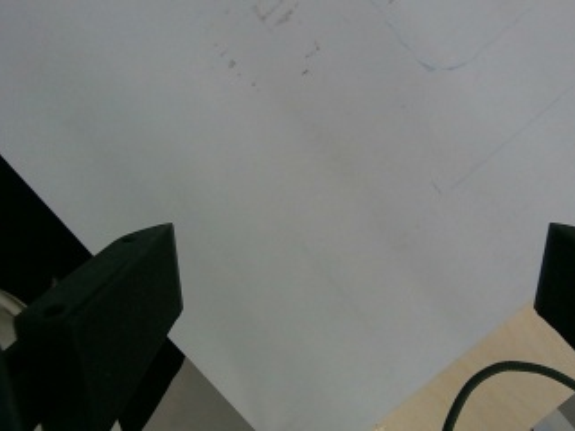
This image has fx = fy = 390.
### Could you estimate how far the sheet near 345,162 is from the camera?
33.7 centimeters.

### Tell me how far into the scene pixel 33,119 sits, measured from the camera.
34.2 centimeters.

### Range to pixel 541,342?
35.8 centimeters.

